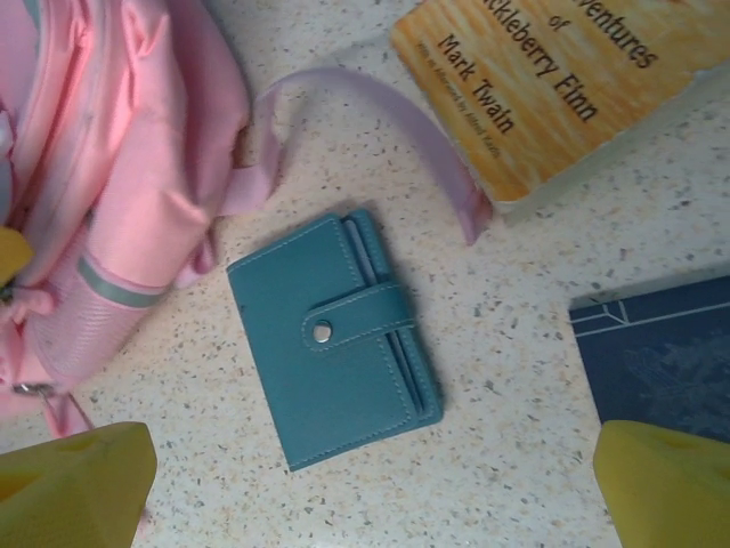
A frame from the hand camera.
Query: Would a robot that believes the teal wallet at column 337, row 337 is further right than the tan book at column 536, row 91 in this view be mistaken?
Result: yes
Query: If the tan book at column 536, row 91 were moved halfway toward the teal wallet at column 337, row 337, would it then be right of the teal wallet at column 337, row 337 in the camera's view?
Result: yes
